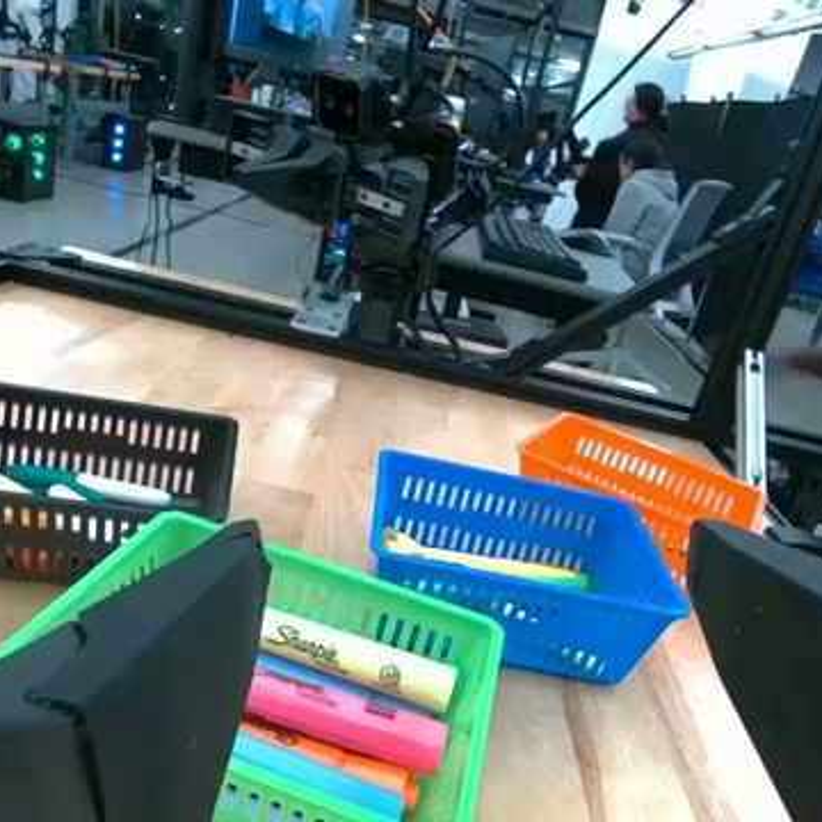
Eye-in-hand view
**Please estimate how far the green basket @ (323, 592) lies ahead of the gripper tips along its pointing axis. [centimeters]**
18.1 cm along the approach axis.

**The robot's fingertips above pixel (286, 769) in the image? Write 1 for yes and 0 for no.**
1.

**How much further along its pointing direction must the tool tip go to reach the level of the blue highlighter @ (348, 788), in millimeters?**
100 mm.

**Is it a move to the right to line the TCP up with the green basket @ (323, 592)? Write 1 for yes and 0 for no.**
0

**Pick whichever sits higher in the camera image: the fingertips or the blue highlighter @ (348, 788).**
The fingertips are higher in the camera image.

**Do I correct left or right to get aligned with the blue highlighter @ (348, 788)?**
For the blue highlighter @ (348, 788), it's left.

